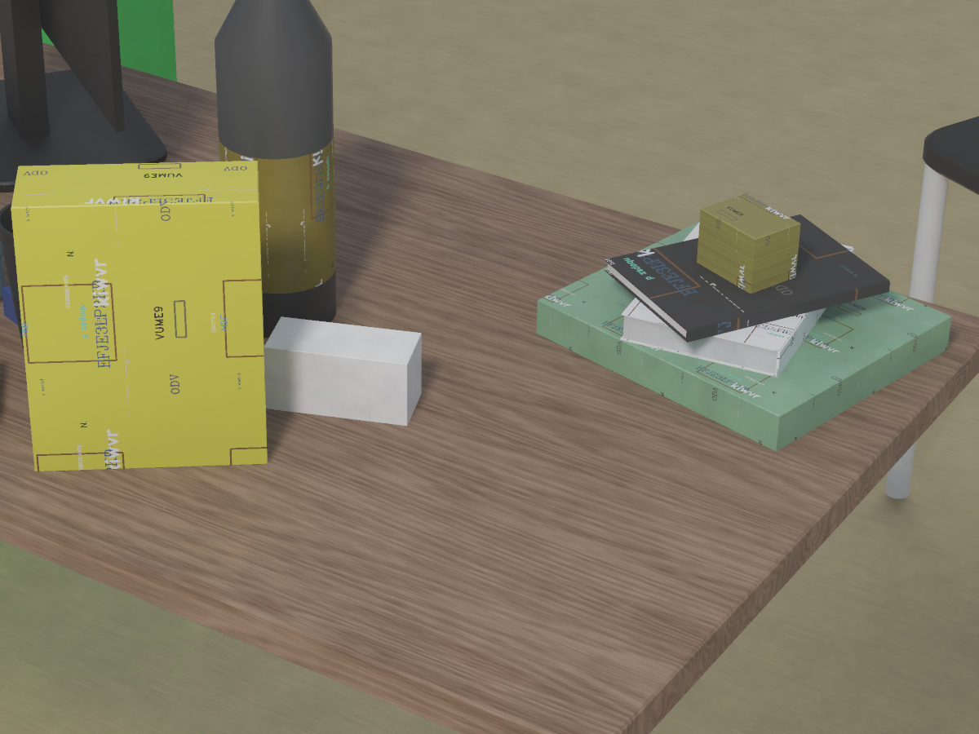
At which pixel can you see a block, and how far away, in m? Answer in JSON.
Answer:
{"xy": [343, 370], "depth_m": 1.781}

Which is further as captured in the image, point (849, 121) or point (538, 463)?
point (849, 121)

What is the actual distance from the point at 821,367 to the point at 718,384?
8.4cm

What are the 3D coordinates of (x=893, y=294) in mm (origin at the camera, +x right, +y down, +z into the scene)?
(319, -57, 1918)

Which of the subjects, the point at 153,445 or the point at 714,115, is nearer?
the point at 153,445

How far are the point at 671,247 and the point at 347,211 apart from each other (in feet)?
1.07

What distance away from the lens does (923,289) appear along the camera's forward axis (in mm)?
2731

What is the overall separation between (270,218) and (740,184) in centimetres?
182.9

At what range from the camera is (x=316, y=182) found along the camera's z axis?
185.0cm

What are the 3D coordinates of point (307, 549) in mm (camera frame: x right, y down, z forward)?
(-124, 124, 1656)

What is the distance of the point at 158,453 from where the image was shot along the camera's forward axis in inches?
68.24

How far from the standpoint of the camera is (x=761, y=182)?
3.60 metres

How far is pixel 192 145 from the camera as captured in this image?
2202 millimetres

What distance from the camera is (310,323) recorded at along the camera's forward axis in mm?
1817

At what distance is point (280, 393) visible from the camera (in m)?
1.80

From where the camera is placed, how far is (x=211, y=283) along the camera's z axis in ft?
5.47

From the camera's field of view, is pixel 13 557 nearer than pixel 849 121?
Yes

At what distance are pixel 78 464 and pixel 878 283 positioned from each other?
620mm

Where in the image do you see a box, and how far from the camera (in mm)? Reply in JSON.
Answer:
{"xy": [748, 243], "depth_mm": 1830}
